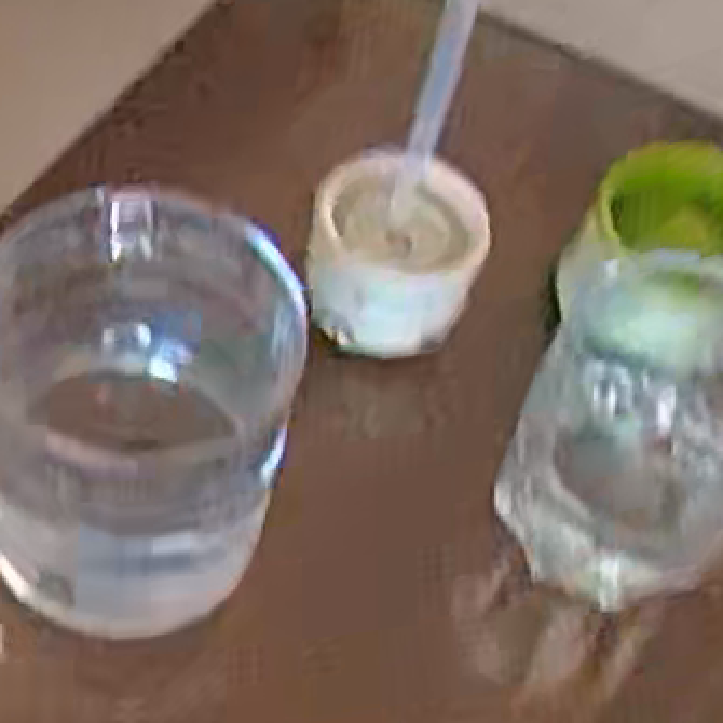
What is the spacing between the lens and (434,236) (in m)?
0.525

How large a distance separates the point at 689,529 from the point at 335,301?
0.139 m

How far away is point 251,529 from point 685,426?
0.494 feet

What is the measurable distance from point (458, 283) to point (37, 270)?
149 millimetres

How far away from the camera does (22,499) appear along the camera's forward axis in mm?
413

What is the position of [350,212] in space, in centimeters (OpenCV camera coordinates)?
(-0.4, -5.0, 51.8)

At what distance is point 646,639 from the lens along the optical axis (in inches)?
19.94

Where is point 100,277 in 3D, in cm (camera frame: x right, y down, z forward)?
(-7.6, -2.5, 43.5)

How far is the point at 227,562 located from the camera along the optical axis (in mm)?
439

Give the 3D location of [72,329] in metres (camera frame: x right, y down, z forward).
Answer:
(-0.086, -0.010, 0.445)

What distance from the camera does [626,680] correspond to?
20.02 inches

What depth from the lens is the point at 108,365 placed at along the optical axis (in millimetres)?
454

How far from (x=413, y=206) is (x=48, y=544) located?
18.0 centimetres

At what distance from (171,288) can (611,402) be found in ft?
0.485

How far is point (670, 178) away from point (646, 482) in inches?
5.27

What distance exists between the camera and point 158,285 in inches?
17.26

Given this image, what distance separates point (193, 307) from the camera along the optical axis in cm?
44.4

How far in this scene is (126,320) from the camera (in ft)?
1.462
